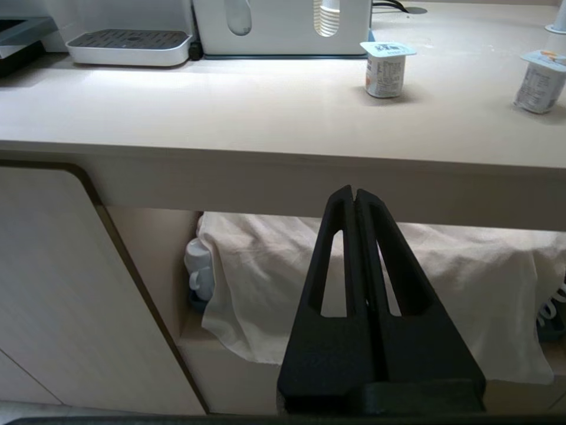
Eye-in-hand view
What's the depth to the spot at pixel 470,262?
=> 68.6 centimetres
what depth is the spot at pixel 197,158 at
=> 46.0 centimetres
Which of these is closer to the viewer: the spot at pixel 549,97 or the spot at pixel 66,234?
=> the spot at pixel 549,97
What depth would a depth sensor at the camera report for the spot at pixel 97,342?
=> 82.0 centimetres
Determine whether the spot at pixel 553,100 is located at a distance greater than 20 centimetres from the camera.
=> yes
Give me the range from the camera to the spot at pixel 234,154.
=> 44.7 centimetres
